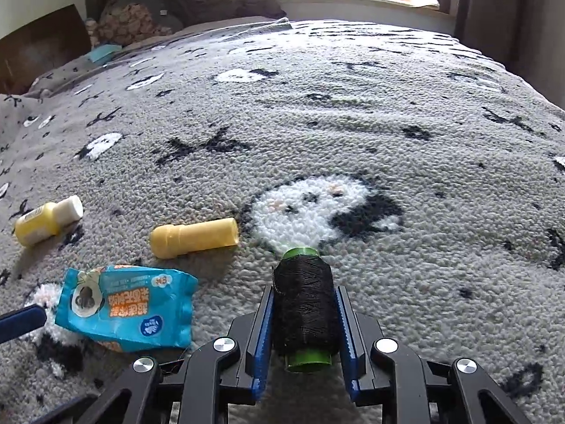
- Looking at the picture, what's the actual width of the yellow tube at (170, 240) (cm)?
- 1.6 cm
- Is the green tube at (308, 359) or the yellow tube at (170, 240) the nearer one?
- the green tube
